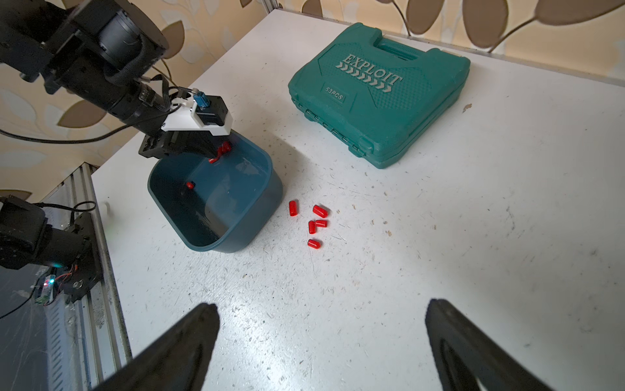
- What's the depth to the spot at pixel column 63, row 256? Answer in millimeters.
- That's 415 millimeters.
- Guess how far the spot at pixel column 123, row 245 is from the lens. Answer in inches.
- It's about 17.1 inches away.
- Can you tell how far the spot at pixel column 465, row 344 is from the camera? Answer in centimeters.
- Close to 7.1 centimeters.
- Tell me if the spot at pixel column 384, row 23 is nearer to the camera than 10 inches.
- No.
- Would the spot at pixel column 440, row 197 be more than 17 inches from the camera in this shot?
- No.
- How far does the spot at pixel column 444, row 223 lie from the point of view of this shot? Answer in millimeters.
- Around 275 millimeters.
